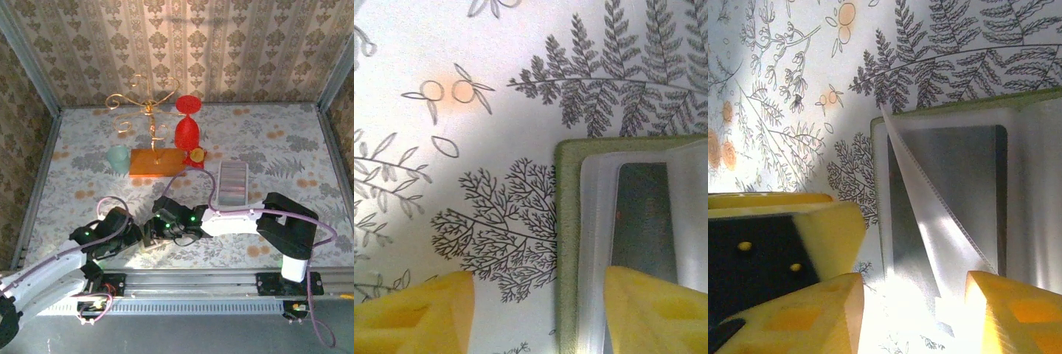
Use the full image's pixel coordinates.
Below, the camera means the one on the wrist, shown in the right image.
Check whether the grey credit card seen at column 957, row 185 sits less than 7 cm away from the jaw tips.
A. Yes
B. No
A.
